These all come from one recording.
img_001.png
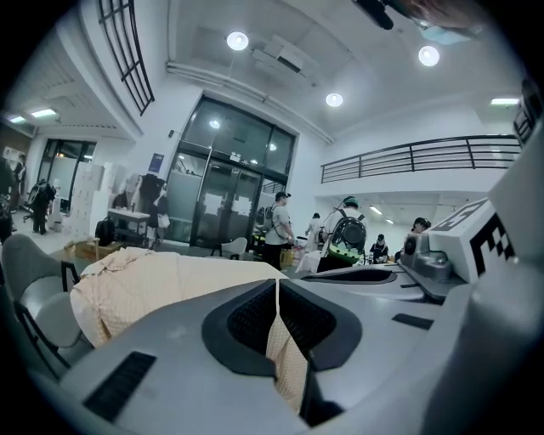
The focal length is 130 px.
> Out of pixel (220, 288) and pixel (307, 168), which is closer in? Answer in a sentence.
Between pixel (220, 288) and pixel (307, 168), the lens is nearest to pixel (220, 288).
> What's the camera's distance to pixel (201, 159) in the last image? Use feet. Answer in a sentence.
The distance between the lens and pixel (201, 159) in the last image is 10.1 feet.
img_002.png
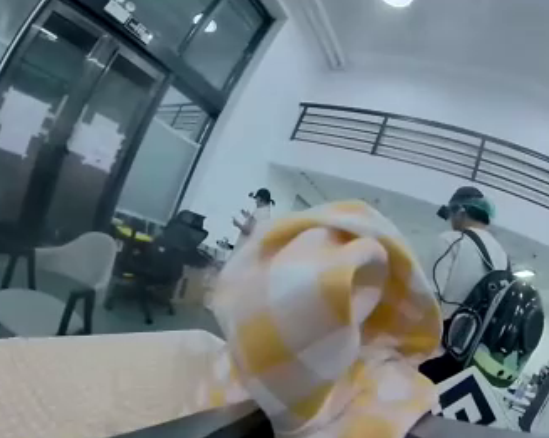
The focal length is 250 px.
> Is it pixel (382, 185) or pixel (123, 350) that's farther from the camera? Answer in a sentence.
Of pixel (382, 185) and pixel (123, 350), the one farther from the camera is pixel (382, 185).
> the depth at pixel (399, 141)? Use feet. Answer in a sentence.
From the look of it, pixel (399, 141) is 11.8 feet from the camera.
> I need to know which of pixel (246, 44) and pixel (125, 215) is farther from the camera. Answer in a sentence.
As for pixel (246, 44) and pixel (125, 215), the farther away is pixel (246, 44).
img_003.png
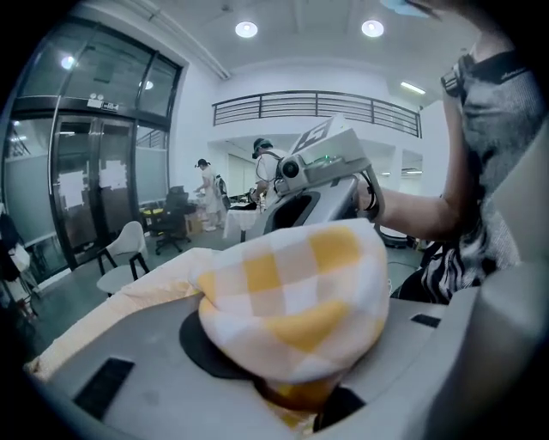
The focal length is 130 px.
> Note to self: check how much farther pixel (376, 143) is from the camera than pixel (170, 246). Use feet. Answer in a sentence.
Seen from the camera, pixel (376, 143) lies further off than pixel (170, 246) by about 2.1 feet.
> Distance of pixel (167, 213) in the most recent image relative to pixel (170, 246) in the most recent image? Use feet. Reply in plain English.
Straight-line distance, pixel (170, 246) in the most recent image to pixel (167, 213) in the most recent image: 2.0 feet.
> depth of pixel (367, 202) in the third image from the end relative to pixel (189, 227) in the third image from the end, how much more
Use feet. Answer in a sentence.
Pixel (367, 202) in the third image from the end sits deeper in the scene than pixel (189, 227) in the third image from the end, by 2.1 feet.
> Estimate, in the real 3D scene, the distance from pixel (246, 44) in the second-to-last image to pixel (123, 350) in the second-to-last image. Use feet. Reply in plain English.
Straight-line distance, pixel (246, 44) in the second-to-last image to pixel (123, 350) in the second-to-last image: 14.7 feet.
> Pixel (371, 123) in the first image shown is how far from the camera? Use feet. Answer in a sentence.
Along the camera's viewing axis, pixel (371, 123) in the first image shown is 9.8 feet out.
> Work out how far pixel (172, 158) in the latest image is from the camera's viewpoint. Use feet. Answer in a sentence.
The z-distance from the camera to pixel (172, 158) in the latest image is 8.0 feet.
